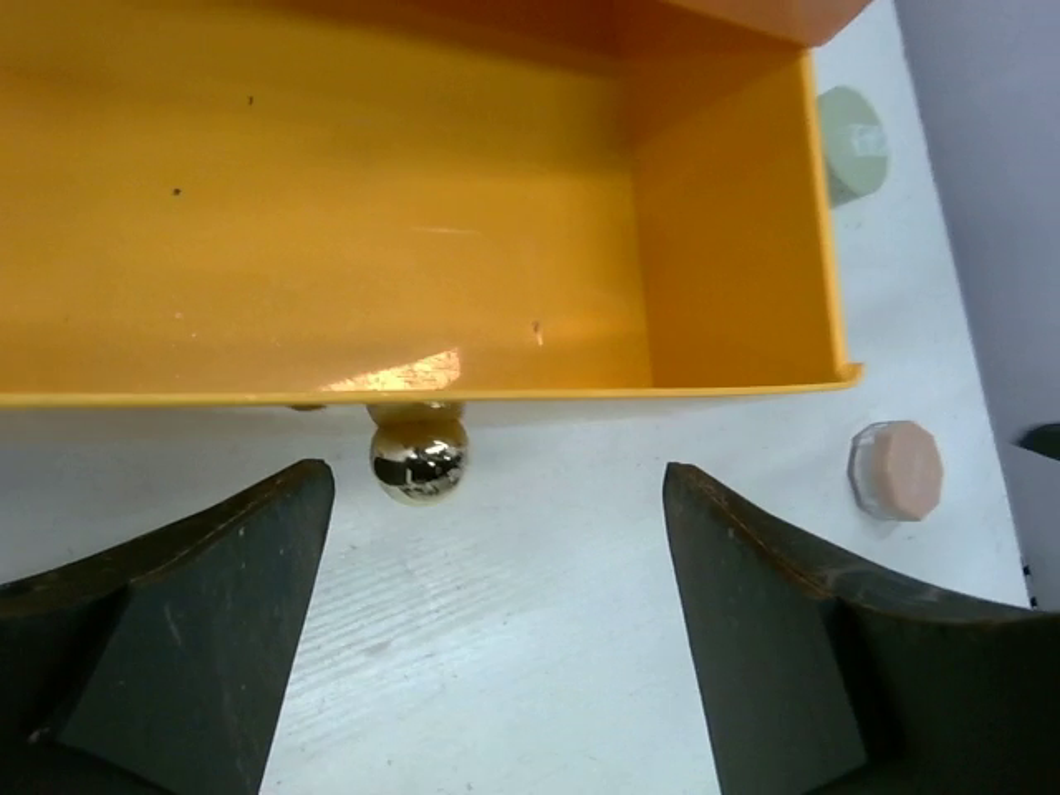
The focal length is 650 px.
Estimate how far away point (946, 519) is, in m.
0.500
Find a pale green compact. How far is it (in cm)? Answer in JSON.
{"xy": [852, 141], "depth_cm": 43.8}
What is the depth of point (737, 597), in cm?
10.0
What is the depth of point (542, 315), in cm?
21.3
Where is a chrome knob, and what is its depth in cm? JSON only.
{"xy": [418, 456], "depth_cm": 14.3}
